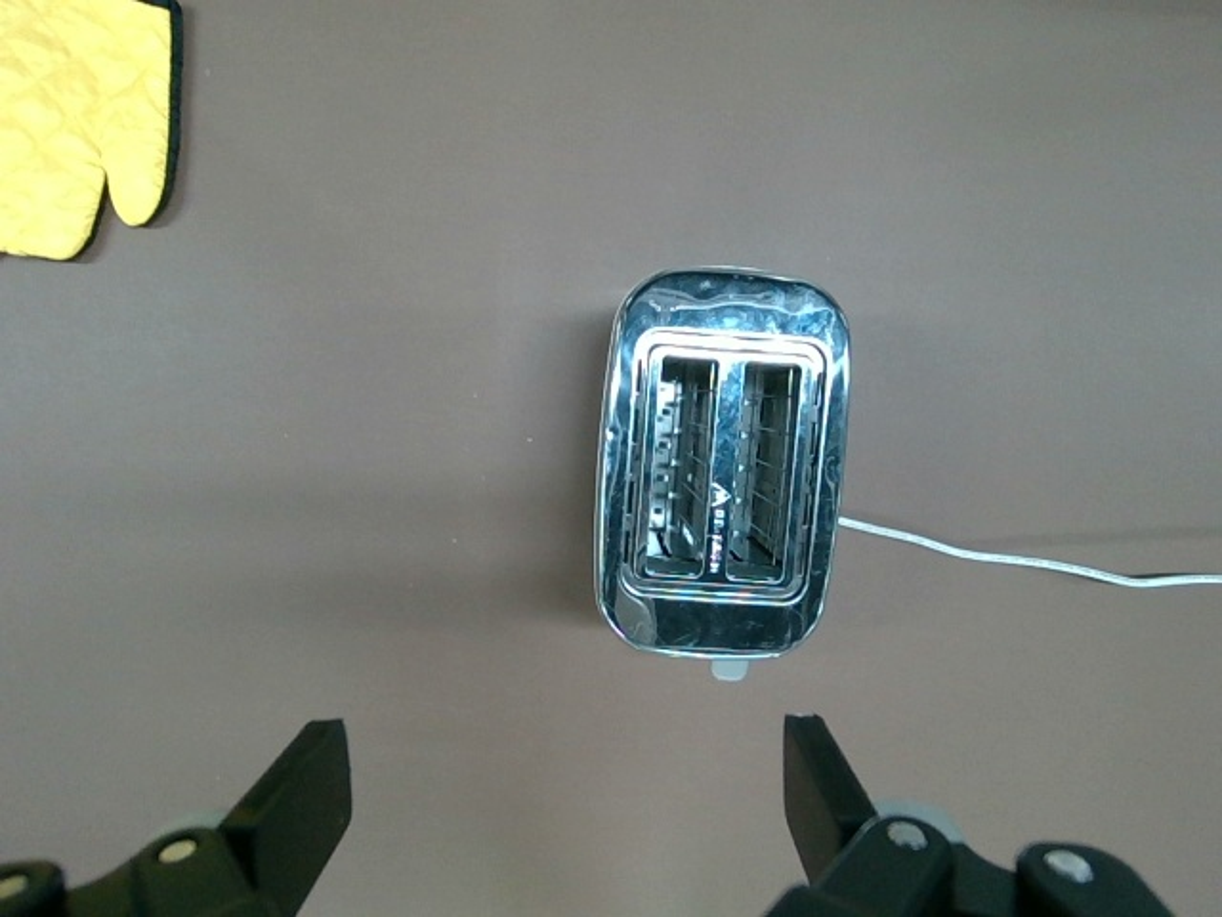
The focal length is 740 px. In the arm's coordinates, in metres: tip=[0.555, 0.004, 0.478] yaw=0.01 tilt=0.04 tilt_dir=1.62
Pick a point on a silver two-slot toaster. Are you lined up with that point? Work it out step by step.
Silver two-slot toaster: pixel (728, 363)
Going straight down, the gripper lands at: (595, 517)
Offset right in the image ≈ 0.085 m
Offset up in the image ≈ 0.096 m
Image right, in the arm's axes = (cos(yaw), sin(yaw)) = (cos(0.01), sin(0.01)) = (1.000, 0.010)
Image up, in the arm's axes = (-sin(yaw), cos(yaw)) = (-0.010, 1.000)
Move = offset right × image right + offset up × image up = 0.085 × (1.000, 0.010) + 0.096 × (-0.010, 1.000) = (0.084, 0.097) m
Goal = tip + move = (0.555, 0.004) + (0.084, 0.097) = (0.639, 0.101) m
Length of the move = √(0.084² + 0.097²) = 0.128 m
Lined up (within 0.02 m)? 0.128 ≥ 0.02, so no
